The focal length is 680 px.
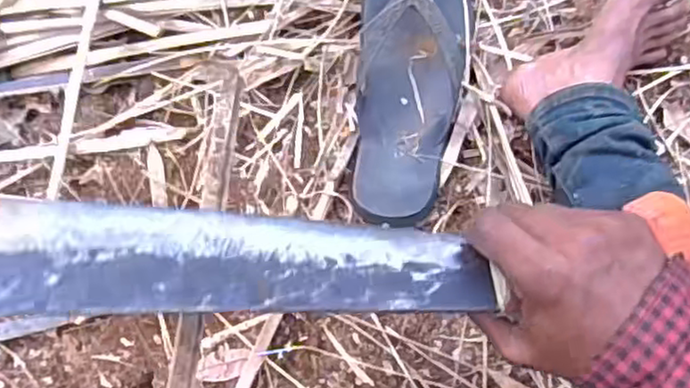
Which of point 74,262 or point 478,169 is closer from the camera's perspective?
point 74,262

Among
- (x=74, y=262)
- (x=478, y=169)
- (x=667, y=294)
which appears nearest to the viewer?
(x=74, y=262)

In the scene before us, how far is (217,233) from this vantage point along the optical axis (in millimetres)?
285

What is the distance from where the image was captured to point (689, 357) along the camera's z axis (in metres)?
0.287

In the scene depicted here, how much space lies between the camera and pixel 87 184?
66.1 centimetres

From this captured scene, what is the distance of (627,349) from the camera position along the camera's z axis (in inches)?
11.36

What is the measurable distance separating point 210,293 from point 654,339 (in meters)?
0.191

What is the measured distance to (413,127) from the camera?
2.133 ft

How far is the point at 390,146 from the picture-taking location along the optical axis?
0.641m

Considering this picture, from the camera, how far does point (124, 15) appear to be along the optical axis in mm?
677

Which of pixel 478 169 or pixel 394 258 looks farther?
pixel 478 169

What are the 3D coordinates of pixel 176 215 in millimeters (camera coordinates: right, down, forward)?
(-68, 9, 283)

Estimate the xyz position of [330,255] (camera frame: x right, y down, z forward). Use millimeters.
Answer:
(-6, 27, 297)

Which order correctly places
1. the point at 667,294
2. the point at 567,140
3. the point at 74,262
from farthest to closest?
the point at 567,140
the point at 667,294
the point at 74,262

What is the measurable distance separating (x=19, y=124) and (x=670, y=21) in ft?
2.150

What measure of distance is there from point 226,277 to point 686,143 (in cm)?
53.6

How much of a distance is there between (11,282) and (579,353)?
23.2cm

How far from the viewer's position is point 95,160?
670 millimetres

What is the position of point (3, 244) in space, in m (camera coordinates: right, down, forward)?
(-0.122, 0.019, 0.257)

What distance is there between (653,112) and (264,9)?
396 mm

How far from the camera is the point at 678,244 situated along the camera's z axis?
36.0 cm

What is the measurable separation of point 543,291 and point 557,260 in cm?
1.5

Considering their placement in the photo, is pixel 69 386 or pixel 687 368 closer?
pixel 687 368
